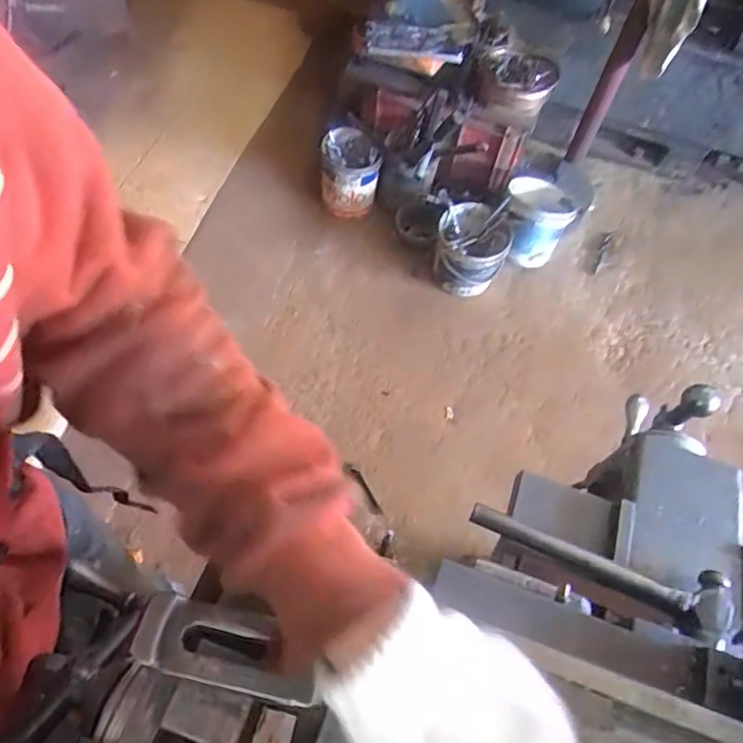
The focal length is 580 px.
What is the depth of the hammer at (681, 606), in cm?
54.4
